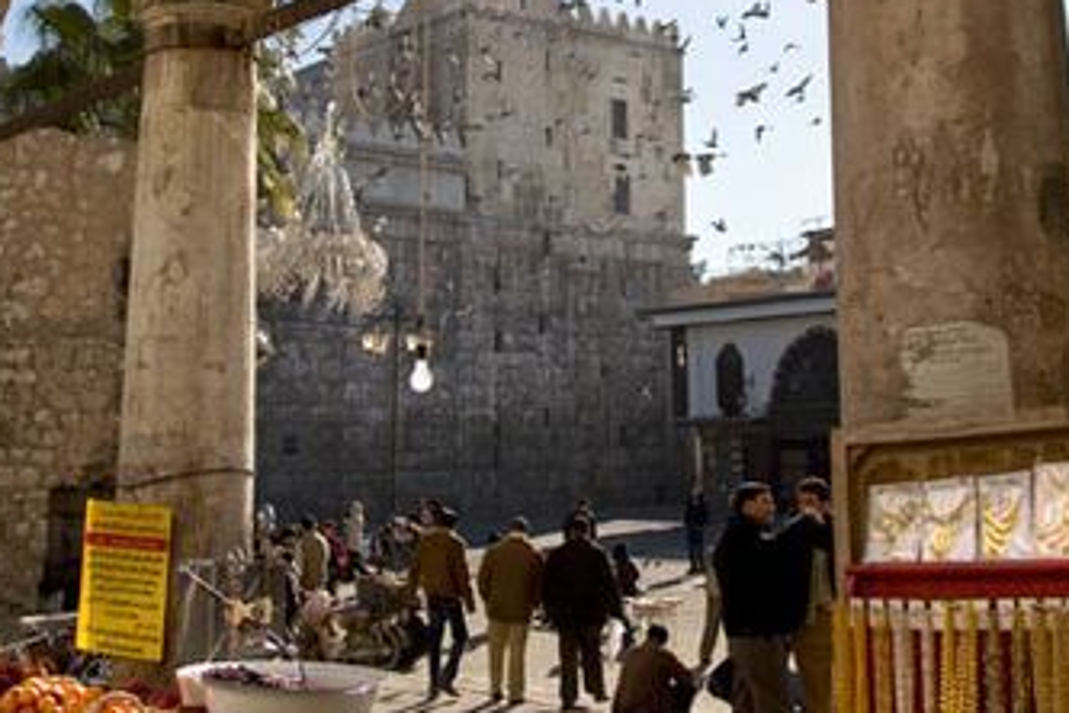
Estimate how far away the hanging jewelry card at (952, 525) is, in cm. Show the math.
Edges: (949, 479), (949, 561)
Physical size ≈ 14.6 cm
Size in pixels = 561 - 479 = 82 px
Focal length ≈ 1440 px
Distance from the camera = focal length · physical size / size in pixels = 1440 · 14.6 / 82 = 256.4 cm
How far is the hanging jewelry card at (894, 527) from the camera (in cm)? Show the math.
Edges: (894, 483), (894, 562)
Physical size ≈ 14.5 cm
Size in pixels = 562 - 483 = 79 px
Distance from the camera = focal length · physical size / size in pixels = 1440 · 14.5 / 79 = 264.3 cm
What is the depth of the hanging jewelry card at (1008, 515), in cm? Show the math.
Edges: (1004, 473), (1006, 560)
Physical size ≈ 14.9 cm
Size in pixels = √((1006 - 1004)² + (560 - 473)²) = 87 px
Distance from the camera = focal length · physical size / size in pixels = 1440 · 14.9 / 87 = 246.6 cm
